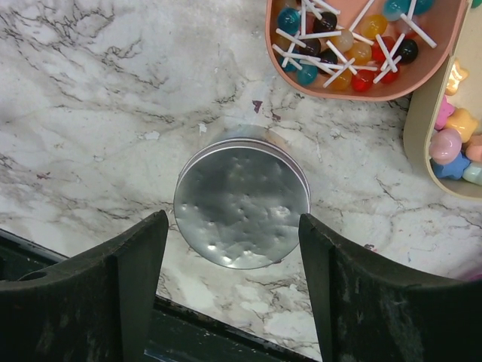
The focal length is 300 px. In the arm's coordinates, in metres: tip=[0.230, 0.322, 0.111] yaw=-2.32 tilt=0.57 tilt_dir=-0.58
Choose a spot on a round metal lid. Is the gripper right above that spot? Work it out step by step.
Round metal lid: pixel (242, 200)
Where the gripper would land: (239, 200)
Error right in the picture ≈ 0.002 m
Error up in the picture ≈ 0.001 m
Picture right, in the arm's axes = (cos(yaw), sin(yaw)) = (cos(-2.32), sin(-2.32)) = (-0.681, -0.732)
Picture up, in the arm's axes = (-sin(yaw), cos(yaw)) = (0.732, -0.681)
Move = error right * picture right + error up * picture up = 0.002 * (-0.681, -0.732) + 0.001 * (0.732, -0.681) = (-0.001, -0.002) m
Goal = tip + move = (0.230, 0.322) + (-0.001, -0.002) = (0.229, 0.320) m
Length of the move = sqrt((-0.001)^2 + (-0.002)^2) = 0.002 m
Lined up (within 0.02 m)? 0.002 < 0.02, so yes
